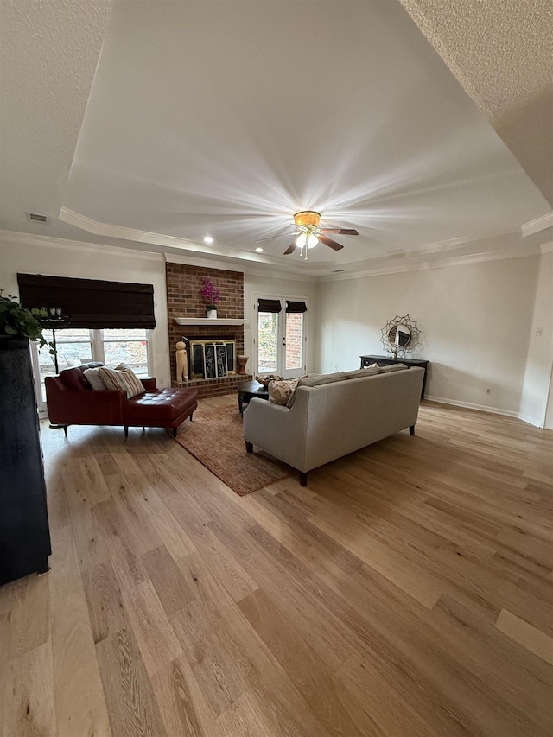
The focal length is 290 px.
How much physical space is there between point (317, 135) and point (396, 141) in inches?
20.8

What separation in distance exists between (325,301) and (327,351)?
1205 millimetres

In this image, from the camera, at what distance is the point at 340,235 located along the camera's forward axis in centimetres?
405

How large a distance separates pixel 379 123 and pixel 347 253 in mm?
3286

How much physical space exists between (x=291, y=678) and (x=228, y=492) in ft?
4.29

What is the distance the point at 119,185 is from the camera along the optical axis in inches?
103

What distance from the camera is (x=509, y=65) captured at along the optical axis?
3.32ft

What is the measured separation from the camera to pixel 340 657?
1.21 metres

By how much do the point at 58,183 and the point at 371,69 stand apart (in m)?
2.43

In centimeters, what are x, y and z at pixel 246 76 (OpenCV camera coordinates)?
(-15, -149, 147)

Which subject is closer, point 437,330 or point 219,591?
point 219,591

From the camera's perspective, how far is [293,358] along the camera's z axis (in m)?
7.06

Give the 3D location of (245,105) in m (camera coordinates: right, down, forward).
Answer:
(-0.18, -1.51, 1.66)

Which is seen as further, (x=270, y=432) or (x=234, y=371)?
(x=234, y=371)

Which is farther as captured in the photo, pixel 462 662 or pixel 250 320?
pixel 250 320

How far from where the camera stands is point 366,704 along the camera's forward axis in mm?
1063

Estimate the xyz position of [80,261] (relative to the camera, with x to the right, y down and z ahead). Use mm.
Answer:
(-2813, -1540, 4133)

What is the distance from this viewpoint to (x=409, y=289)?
17.7ft

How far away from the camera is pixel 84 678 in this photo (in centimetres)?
113

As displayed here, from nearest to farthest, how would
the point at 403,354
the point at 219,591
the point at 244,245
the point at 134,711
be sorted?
the point at 134,711, the point at 219,591, the point at 244,245, the point at 403,354

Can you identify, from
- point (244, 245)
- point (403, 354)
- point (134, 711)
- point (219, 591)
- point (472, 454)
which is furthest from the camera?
point (403, 354)

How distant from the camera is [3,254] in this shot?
3.65 m

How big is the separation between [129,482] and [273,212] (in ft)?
10.1
